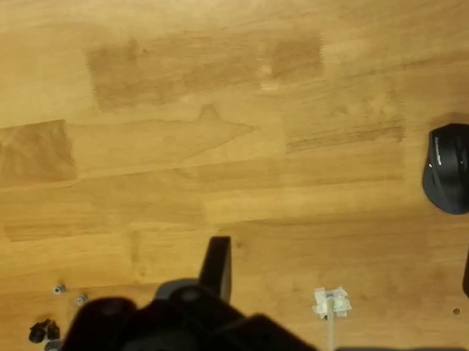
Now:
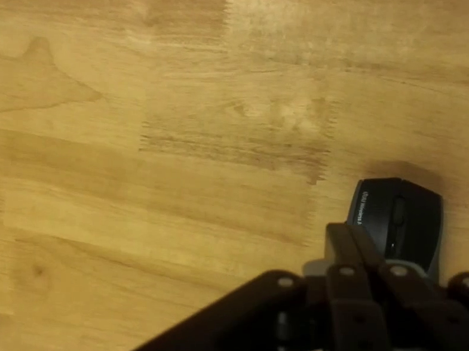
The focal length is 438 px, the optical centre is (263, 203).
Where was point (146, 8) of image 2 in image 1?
[270, 68]
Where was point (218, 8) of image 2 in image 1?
[316, 55]
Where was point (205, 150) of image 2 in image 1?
[328, 140]
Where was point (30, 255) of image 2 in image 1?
[230, 237]
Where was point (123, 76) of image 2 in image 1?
[266, 112]
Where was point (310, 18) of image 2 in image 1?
[375, 45]
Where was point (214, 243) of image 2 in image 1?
[346, 194]
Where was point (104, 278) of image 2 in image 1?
[282, 236]
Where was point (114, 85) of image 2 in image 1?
[261, 119]
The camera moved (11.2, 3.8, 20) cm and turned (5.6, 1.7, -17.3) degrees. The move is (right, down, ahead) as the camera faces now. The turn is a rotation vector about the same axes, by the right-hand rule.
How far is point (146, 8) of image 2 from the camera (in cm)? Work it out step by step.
In image 1: (270, 68)
Lens distortion: small
Without the rotation = (270, 68) rotated by (-5.6, -1.7, 17.3) degrees = (290, 119)
Parallax in x = 290 - 146 = 144 px
Pixels from centre = 290 - 263 = 27 px
Depth = (focal length · move right - pixels from centre · move ahead) / parallax = (438 · 11.2 - 27 · 20) / 144 = (4905.6 - 540) / 144 = 4365.6 / 144 = 30.3 cm
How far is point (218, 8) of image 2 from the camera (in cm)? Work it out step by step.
In image 1: (316, 55)
Lens distortion: small
Without the rotation = (316, 55) rotated by (-5.6, -1.7, 17.3) degrees = (336, 121)
Parallax in x = 336 - 218 = 118 px
Pixels from centre = 336 - 263 = 73 px
Depth = (focal length · move right - pixels from centre · move ahead) / parallax = (438 · 11.2 - 73 · 20) / 118 = (4905.6 - 1460) / 118 = 3445.6 / 118 = 29.2 cm
